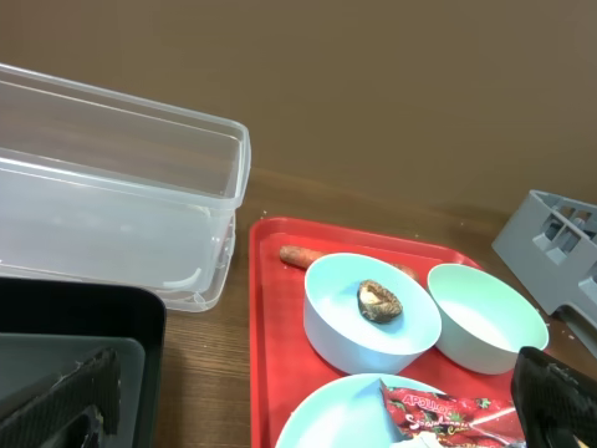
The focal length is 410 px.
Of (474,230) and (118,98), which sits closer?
(118,98)

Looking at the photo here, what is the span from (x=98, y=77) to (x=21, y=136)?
0.159m

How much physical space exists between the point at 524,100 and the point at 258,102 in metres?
0.387

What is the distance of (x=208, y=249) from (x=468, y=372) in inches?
9.86

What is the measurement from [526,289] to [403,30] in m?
0.379

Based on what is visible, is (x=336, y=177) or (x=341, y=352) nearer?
(x=341, y=352)

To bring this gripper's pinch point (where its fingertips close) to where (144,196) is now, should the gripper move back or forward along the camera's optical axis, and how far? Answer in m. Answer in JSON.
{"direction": "forward", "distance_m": 0.181}

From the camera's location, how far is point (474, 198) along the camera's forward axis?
25.85 inches

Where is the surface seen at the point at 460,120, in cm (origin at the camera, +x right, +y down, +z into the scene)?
(24.1, -15.4, 58.6)

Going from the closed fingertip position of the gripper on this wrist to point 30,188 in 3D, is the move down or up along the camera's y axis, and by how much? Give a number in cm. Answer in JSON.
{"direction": "up", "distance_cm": 5.7}

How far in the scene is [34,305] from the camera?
0.267 m

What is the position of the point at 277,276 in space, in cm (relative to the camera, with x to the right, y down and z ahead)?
(-1.9, 5.2, 39.9)

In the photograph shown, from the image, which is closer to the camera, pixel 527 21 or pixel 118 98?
pixel 118 98

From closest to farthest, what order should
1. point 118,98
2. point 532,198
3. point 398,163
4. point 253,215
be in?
point 118,98
point 253,215
point 532,198
point 398,163

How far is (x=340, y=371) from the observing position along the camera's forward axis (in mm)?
318

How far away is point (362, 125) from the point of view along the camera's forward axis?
0.584 m

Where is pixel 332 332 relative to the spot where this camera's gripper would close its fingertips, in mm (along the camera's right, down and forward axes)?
(21, 46, 199)

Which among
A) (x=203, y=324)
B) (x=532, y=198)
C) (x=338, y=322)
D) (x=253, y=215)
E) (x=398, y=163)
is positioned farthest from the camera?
(x=398, y=163)

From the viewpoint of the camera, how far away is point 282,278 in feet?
1.307

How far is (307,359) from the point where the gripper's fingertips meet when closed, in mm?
236

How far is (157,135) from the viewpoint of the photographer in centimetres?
43.0

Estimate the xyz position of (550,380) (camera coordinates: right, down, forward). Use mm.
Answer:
(50, 31, 77)

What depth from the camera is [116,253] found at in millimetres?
303

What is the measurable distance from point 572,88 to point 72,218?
2.143ft

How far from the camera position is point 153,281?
0.326m

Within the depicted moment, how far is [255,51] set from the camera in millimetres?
528

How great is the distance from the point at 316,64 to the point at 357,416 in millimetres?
434
